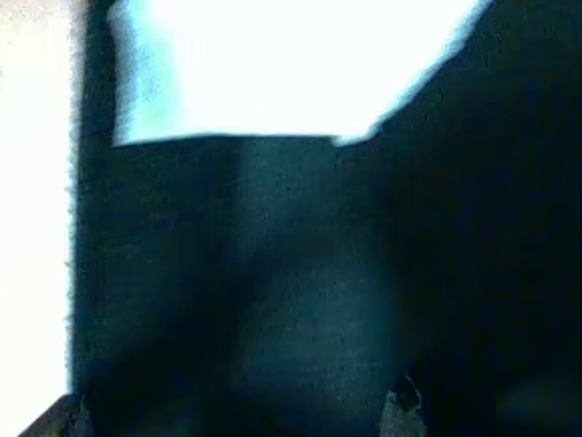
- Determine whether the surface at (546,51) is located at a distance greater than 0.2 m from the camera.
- No
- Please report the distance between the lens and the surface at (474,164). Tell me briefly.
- The depth is 0.134 m.
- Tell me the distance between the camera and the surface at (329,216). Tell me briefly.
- 0.147 m or so.
